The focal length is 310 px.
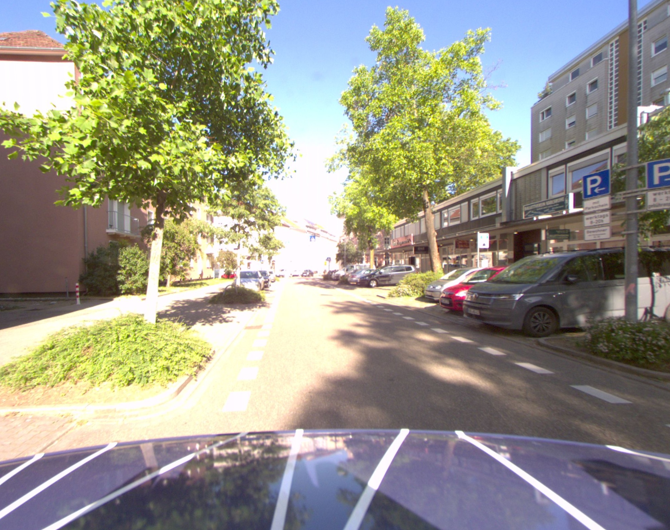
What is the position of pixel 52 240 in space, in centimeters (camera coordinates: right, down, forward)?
(-1395, -123, 1379)

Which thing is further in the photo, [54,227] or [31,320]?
[54,227]

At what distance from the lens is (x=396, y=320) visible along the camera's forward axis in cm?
1040

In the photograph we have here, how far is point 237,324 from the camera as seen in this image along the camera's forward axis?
947 cm

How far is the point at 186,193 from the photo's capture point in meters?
4.90

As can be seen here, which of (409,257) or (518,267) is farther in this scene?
(409,257)

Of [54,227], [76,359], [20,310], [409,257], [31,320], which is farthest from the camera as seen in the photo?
[409,257]

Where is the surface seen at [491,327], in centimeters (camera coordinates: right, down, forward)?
(344, 141, 742)

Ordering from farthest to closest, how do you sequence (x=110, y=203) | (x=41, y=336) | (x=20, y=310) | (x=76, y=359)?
(x=20, y=310), (x=41, y=336), (x=110, y=203), (x=76, y=359)

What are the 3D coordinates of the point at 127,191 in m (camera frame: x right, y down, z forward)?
(-3.49, -1.23, 4.86)

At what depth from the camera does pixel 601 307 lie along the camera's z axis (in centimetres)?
737

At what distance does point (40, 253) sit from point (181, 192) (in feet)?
47.9

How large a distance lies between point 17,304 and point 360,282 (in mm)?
20785

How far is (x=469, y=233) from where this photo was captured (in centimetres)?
2603

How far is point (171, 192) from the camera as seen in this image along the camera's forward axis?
4.56m

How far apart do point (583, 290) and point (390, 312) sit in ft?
19.4

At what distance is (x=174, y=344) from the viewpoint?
4851 mm

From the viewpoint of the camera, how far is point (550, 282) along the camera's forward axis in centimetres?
737

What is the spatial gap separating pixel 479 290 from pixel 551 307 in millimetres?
1613

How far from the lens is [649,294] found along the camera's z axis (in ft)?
24.9

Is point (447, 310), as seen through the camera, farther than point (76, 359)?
Yes

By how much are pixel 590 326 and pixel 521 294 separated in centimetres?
159

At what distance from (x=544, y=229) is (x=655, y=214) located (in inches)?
578
